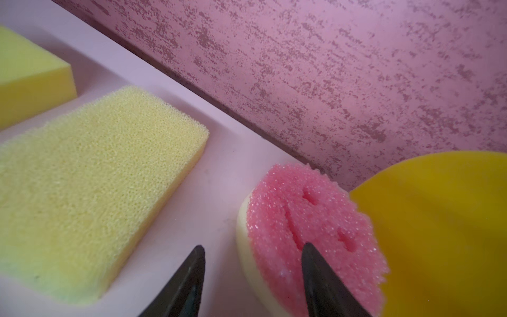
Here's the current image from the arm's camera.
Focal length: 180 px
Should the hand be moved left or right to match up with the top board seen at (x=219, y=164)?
left
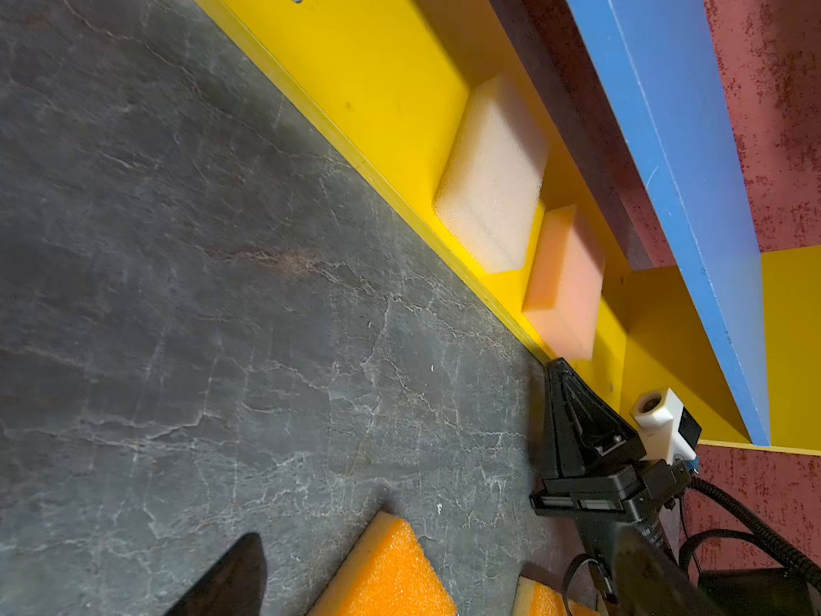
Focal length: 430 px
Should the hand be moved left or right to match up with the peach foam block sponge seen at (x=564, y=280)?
right
